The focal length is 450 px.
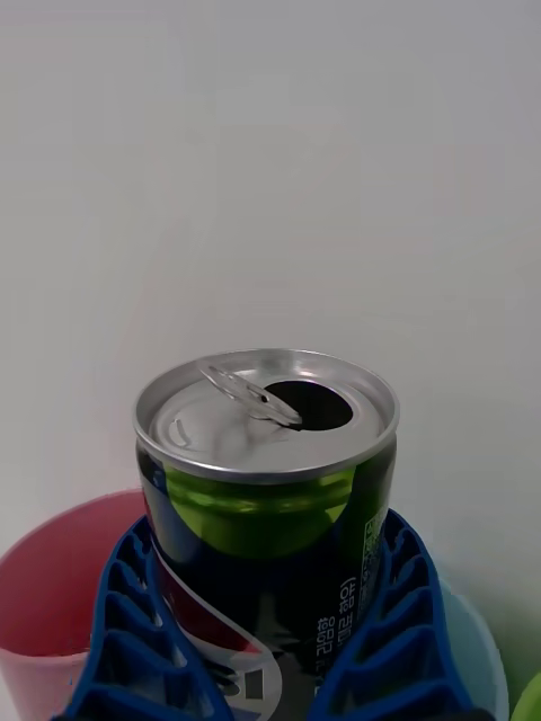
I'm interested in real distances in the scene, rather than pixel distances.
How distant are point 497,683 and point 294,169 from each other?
0.859 ft

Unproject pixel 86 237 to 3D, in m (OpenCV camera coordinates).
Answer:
(-0.134, -0.095, 0.328)

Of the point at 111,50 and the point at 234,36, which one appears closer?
the point at 234,36

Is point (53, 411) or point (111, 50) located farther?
point (53, 411)

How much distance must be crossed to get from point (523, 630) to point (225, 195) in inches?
12.11

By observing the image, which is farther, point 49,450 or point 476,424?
point 49,450

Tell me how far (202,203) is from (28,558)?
28.6 cm

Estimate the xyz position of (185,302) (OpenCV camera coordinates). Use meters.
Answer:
(-0.054, -0.042, 0.301)

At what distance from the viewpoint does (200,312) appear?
297mm

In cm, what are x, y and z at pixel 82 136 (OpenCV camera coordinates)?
(-12.4, -15.4, 29.8)

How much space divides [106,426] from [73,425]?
0.049 meters

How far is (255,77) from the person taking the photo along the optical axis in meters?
0.230

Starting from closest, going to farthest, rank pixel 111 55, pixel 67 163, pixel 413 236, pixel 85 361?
1. pixel 413 236
2. pixel 111 55
3. pixel 67 163
4. pixel 85 361

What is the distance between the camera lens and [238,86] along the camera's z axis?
0.772ft

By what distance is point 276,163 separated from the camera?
23.7 cm

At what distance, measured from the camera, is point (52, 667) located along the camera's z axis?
9.35 inches

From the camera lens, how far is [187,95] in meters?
0.251

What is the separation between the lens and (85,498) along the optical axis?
1.490 ft

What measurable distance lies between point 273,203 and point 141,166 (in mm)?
99

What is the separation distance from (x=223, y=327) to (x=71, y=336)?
0.533 feet

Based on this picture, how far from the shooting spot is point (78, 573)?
0.358 metres

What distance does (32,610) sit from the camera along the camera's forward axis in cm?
31.6

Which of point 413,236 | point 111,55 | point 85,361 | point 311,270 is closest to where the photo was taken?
point 413,236
